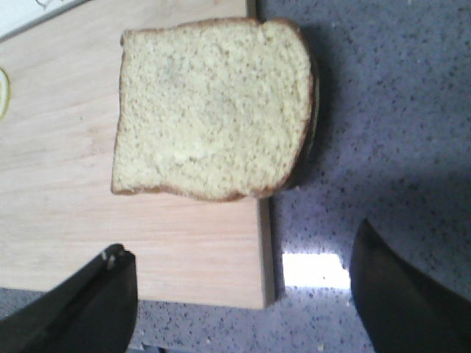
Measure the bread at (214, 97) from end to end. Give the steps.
True span ≈ 11.2 cm
Edge pixels: (208, 199), (220, 19)
Apparent span = √((220 − 208)² + (199 − 19)²) = 180 px
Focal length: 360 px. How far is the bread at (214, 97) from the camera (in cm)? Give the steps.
Distance = focal length × true span ÷ apparent span = 360 × 11.2 ÷ 180 = 22.4 cm
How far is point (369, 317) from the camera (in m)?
0.102
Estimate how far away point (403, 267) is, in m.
0.091
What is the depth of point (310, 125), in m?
0.198
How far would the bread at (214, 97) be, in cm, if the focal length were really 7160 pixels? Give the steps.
Distance = focal length × true span ÷ apparent span = 7160 × 11.2 ÷ 180 = 445.5 cm
